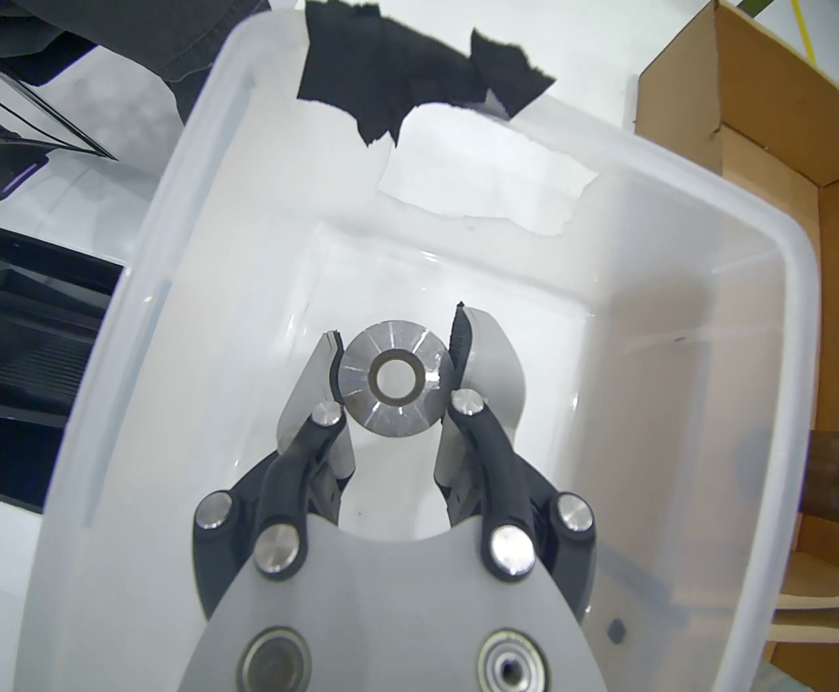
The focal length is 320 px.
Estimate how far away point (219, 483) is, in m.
0.15
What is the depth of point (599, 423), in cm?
16.7
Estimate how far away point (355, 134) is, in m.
0.11
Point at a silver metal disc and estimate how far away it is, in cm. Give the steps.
Pixel: (394, 373)
Endpoints: (378, 433), (412, 322)
Apparent size = √((412 - 378)² + (433 - 322)²) = 116 px
Real size ≈ 4.0 cm
Distance = focal length × real size / apparent size = 320 × 4.0 / 116 = 11.0 cm
